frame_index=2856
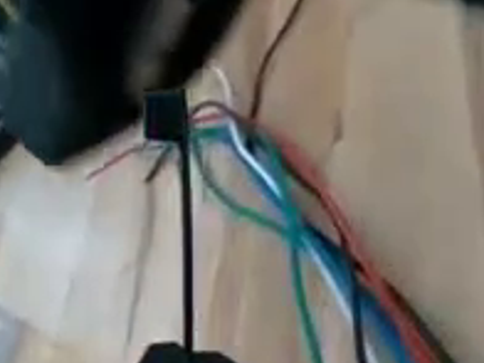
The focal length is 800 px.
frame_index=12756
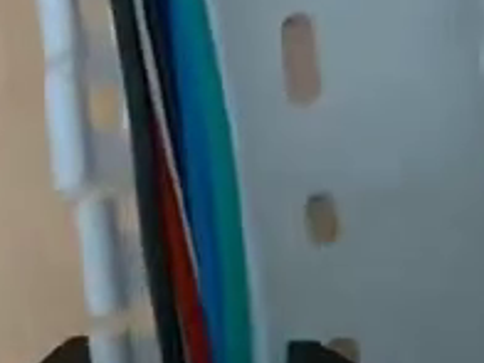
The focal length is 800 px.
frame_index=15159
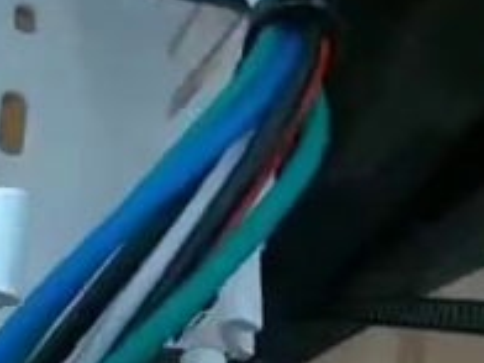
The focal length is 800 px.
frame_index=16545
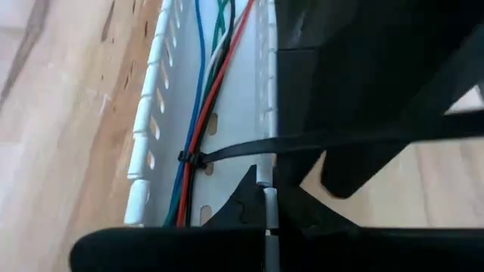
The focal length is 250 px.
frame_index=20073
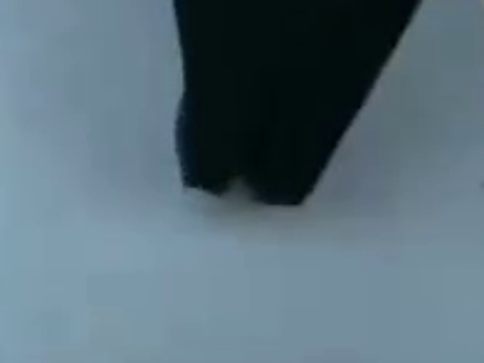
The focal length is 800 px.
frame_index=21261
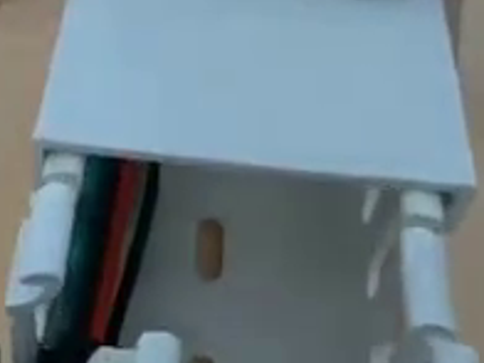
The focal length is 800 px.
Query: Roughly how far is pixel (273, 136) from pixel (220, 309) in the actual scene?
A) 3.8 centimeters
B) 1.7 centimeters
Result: A)
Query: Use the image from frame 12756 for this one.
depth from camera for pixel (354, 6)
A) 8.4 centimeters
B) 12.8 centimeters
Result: B)
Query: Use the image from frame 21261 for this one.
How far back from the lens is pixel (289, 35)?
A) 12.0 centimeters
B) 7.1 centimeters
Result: A)
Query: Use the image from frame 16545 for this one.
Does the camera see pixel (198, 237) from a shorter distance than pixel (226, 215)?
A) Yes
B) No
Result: A)
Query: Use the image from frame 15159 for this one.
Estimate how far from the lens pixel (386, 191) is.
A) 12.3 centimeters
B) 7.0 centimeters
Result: A)
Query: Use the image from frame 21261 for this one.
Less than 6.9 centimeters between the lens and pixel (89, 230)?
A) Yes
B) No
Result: B)
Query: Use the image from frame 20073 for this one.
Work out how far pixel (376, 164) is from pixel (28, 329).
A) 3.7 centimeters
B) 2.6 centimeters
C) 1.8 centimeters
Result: A)
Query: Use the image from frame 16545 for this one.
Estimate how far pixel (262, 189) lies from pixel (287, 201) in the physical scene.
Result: 1.2 centimeters.
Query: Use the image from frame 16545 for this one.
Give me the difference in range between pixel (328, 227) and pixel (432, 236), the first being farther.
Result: 2.3 centimeters.
